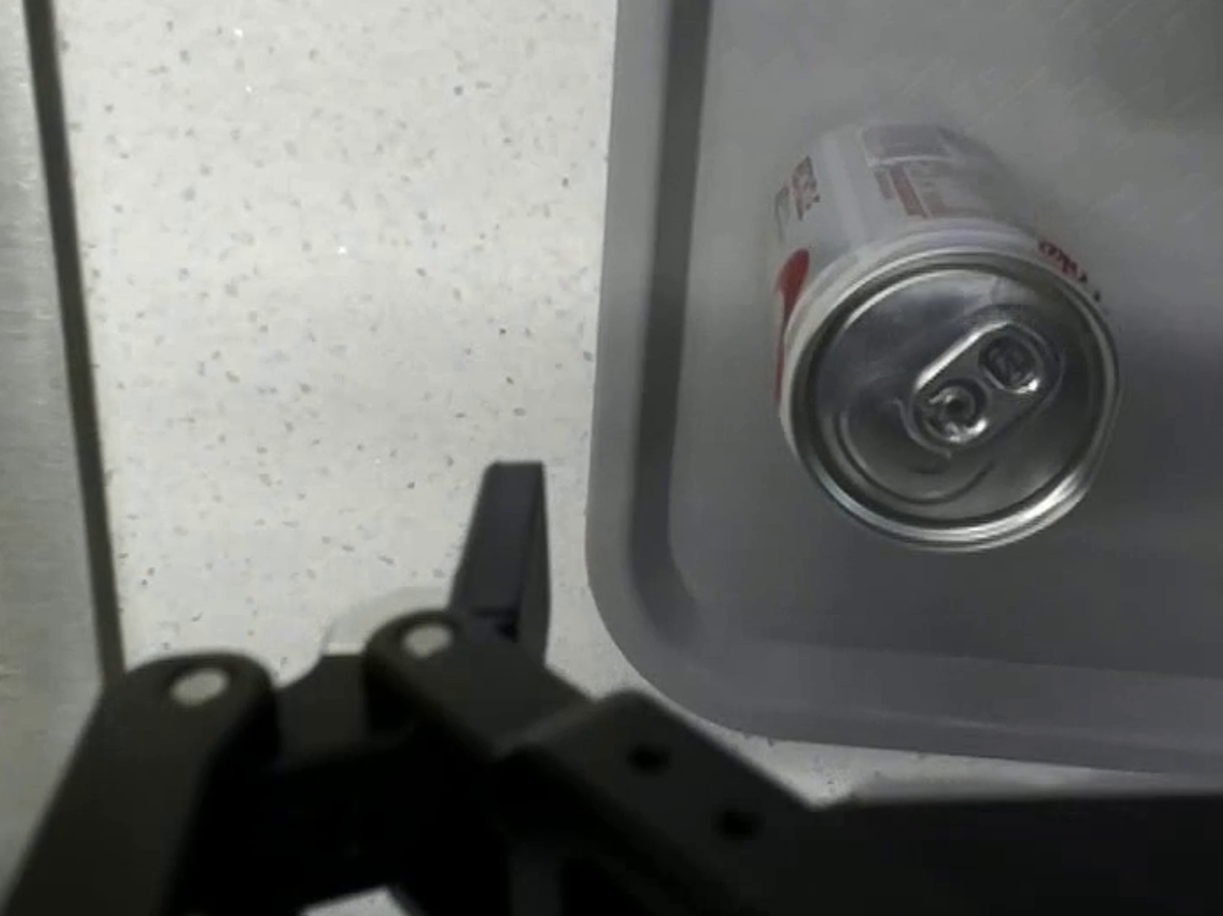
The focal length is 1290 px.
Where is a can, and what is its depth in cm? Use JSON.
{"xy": [941, 346], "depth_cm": 20.1}
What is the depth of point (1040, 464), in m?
0.207
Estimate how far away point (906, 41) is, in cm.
29.1
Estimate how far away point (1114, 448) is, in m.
0.324
